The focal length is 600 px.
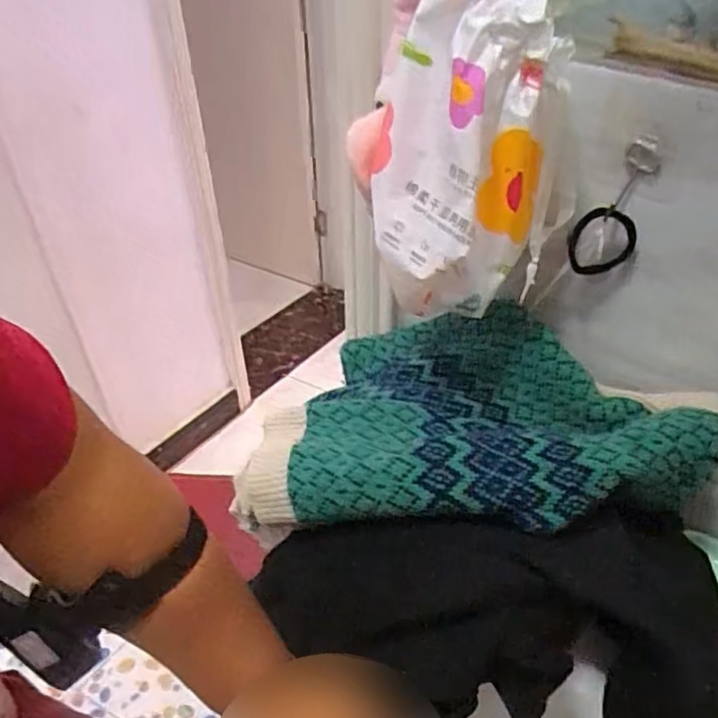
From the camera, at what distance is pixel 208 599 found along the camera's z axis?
0.366m

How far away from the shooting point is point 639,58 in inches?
17.21

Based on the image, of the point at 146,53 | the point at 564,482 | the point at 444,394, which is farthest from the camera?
the point at 146,53

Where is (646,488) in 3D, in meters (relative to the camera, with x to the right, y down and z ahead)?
(0.202, 0.090, 0.387)

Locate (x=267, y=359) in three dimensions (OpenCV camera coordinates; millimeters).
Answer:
(-308, 22, 2221)

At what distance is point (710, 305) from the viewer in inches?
17.92

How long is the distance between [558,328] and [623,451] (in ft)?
0.538

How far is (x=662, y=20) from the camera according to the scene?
0.422 meters

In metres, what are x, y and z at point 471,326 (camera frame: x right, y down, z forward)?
(0.106, -0.027, 0.559)

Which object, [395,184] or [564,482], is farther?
[395,184]

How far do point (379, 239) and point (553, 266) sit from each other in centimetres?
15.9

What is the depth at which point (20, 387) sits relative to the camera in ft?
0.985

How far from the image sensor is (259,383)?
2.172 meters

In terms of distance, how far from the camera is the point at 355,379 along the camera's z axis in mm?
595

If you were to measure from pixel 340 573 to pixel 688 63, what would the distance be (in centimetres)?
43.0

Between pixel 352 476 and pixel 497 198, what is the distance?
226 mm

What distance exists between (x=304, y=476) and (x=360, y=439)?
0.059 m

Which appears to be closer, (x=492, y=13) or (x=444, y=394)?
(x=492, y=13)

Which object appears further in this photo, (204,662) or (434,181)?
(434,181)

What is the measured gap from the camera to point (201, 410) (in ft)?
6.044

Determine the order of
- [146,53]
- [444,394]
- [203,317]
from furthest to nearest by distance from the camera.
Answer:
[203,317], [146,53], [444,394]

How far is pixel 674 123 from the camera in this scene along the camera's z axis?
1.401 feet

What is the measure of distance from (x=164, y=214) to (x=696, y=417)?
1.498 meters
